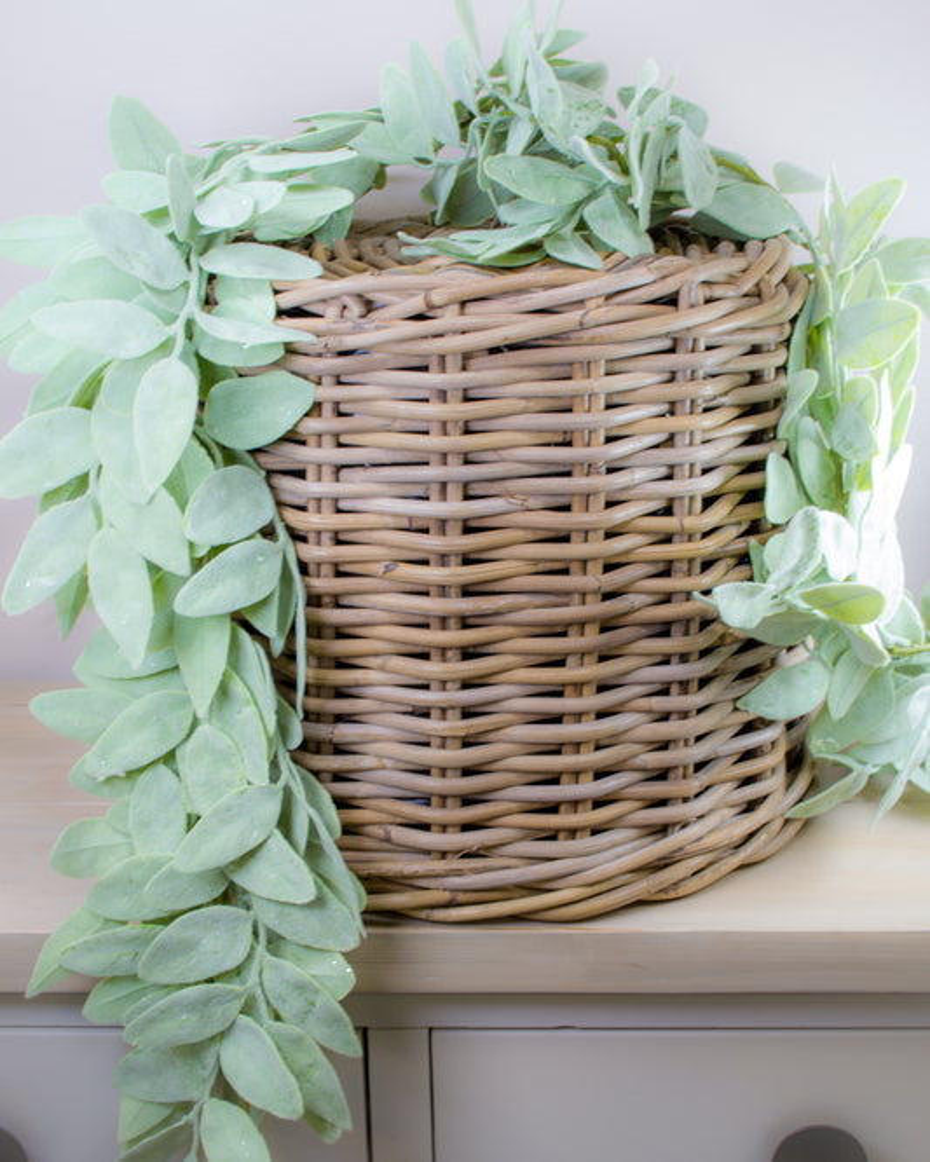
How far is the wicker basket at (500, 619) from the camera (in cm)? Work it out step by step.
Edge pixels: (535, 263), (535, 922)
Real size ≈ 30.4 cm
Size in pixels = 922 - 263 = 659 px
Focal length ≈ 1010 px
Depth = focal length * real size / size in pixels = 1010 * 30.4 / 659 = 46.6 cm
